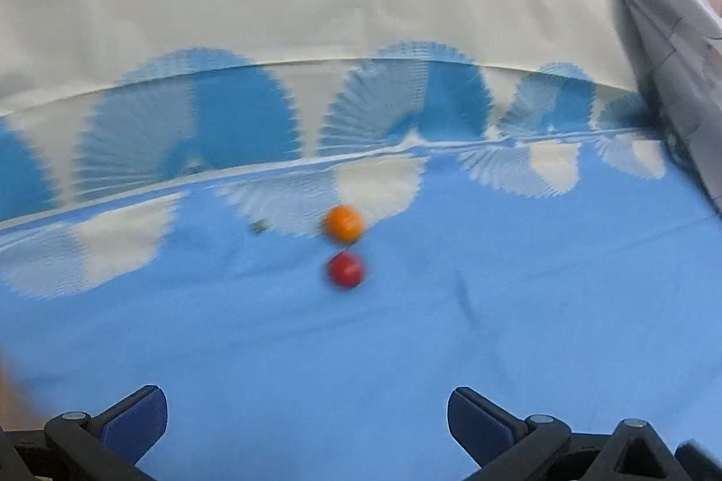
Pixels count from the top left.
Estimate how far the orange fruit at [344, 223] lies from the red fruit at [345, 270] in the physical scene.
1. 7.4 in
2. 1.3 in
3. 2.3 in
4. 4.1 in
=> 3
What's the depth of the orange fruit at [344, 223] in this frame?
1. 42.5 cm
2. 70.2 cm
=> 1
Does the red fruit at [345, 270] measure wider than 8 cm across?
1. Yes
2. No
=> 2
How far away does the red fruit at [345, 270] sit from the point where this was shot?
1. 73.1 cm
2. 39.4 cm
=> 2
